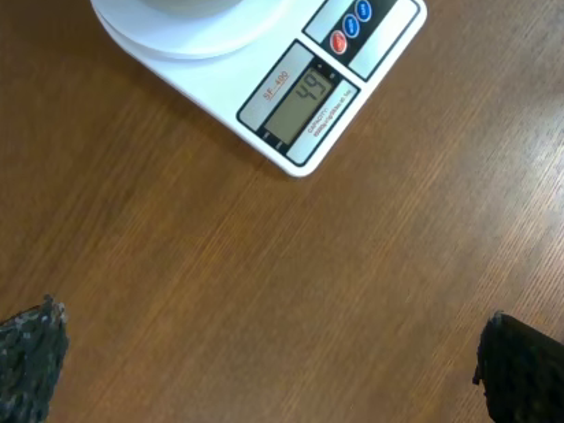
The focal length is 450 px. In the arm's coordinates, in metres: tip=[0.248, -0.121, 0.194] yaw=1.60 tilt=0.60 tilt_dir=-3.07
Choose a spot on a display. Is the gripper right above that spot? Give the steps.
Display: at (304, 91)
Going straight down, the gripper lands at: (286, 272)
Gap right in the picture ≈ 0.010 m
Gap up in the picture ≈ 0.119 m
Picture right, in the arm's axes = (cos(yaw), sin(yaw)) = (cos(1.60), sin(1.60)) = (-0.029, 1.000)
Picture up, in the arm's axes = (-sin(yaw), cos(yaw)) = (-1.000, -0.029)
Move = gap right * picture right + gap up * picture up = 0.010 * (-0.029, 1.000) + 0.119 * (-1.000, -0.029) = (-0.119, 0.007) m
New position = tip + move = (0.248, -0.121) + (-0.119, 0.007) = (0.129, -0.114) m
Length of the move = sqrt((-0.119)^2 + 0.007^2) = 0.119 m
Lined up (within 0.02 m)? 0.119 >= 0.02, so no
